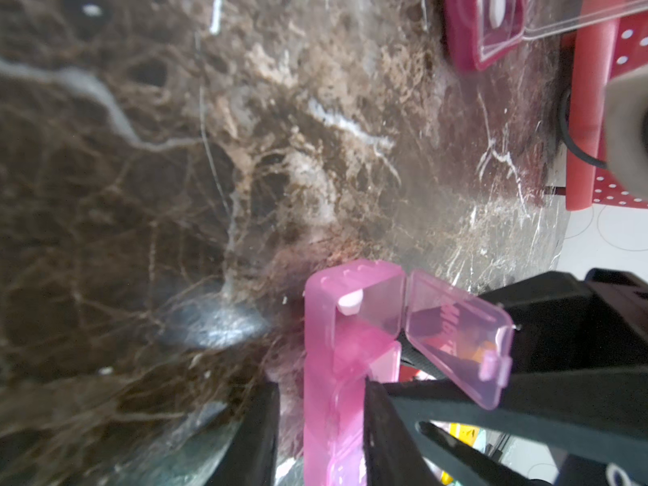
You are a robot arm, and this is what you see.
dist point (519, 49) to point (545, 52) (cm) = 7.5
camera-to-point (637, 419) distance (cm) = 6.5
point (261, 185) observed depth (cm) = 7.9
range to point (236, 46) (cm) = 6.7
point (544, 28) camera distance (cm) = 14.8
depth reading for point (545, 52) (cm) = 24.1
